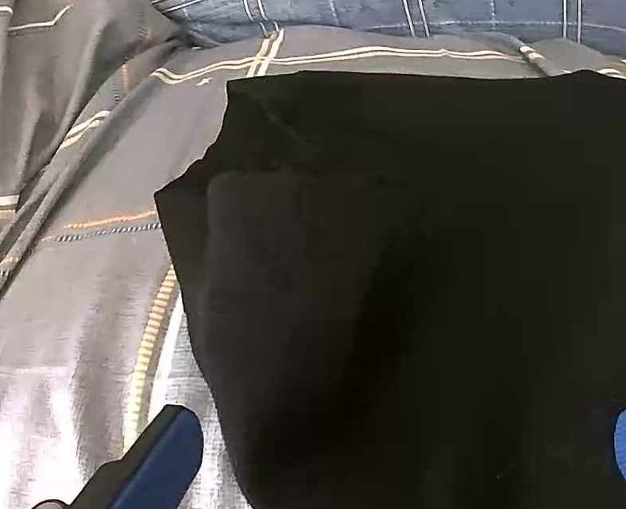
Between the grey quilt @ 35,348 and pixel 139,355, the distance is 70mm.
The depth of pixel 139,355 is 218mm.
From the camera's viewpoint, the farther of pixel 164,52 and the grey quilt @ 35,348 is pixel 164,52.
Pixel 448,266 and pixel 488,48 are 264mm apart.
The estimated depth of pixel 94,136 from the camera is 356mm.
